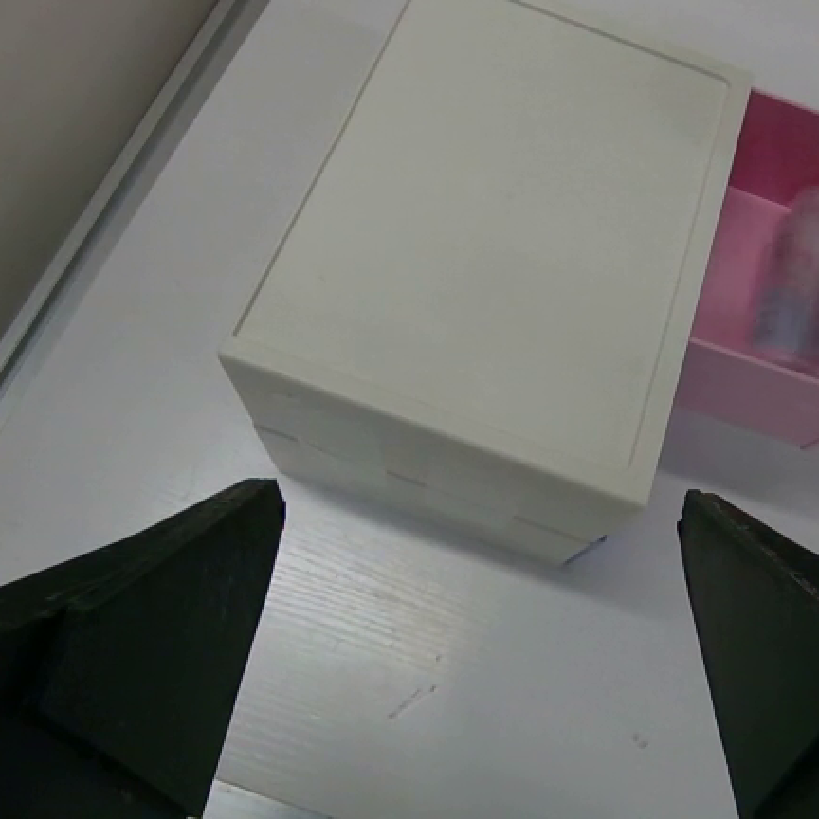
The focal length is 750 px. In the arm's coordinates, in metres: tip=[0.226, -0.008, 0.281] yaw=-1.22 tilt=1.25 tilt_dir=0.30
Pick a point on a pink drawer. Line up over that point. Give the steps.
Pink drawer: at (795, 148)
Going straight down, the gripper lands at: (415, 631)
Error right in the picture ≈ 0.180 m
Error up in the picture ≈ 0.236 m
Picture right, in the arm's axes = (cos(yaw), sin(yaw)) = (cos(-1.22), sin(-1.22)) = (0.344, -0.939)
Picture up, in the arm's axes = (-sin(yaw), cos(yaw)) = (0.939, 0.344)
Move = error right × picture right + error up × picture up = 0.180 × (0.344, -0.939) + 0.236 × (0.939, 0.344) = (0.284, -0.088) m
New position = tip + move = (0.226, -0.008) + (0.284, -0.088) = (0.510, -0.096) m
Length of the move = √(0.284² + (-0.088)²) = 0.297 m
Lined up before moving (within 0.02 m)? 0.297 ≥ 0.02, so no
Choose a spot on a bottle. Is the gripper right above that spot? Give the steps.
Bottle: at (799, 304)
Going straight down, the gripper lands at: (415, 631)
Error right in the picture ≈ 0.178 m
Error up in the picture ≈ 0.151 m
Picture right, in the arm's axes = (cos(yaw), sin(yaw)) = (cos(-1.22), sin(-1.22)) = (0.344, -0.939)
Picture up, in the arm's axes = (-sin(yaw), cos(yaw)) = (0.939, 0.344)
Move = error right × picture right + error up × picture up = 0.178 × (0.344, -0.939) + 0.151 × (0.939, 0.344) = (0.203, -0.115) m
New position = tip + move = (0.226, -0.008) + (0.203, -0.115) = (0.429, -0.123) m
Length of the move = √(0.203² + (-0.115)²) = 0.233 m
Lined up (within 0.02 m)? 0.233 ≥ 0.02, so no
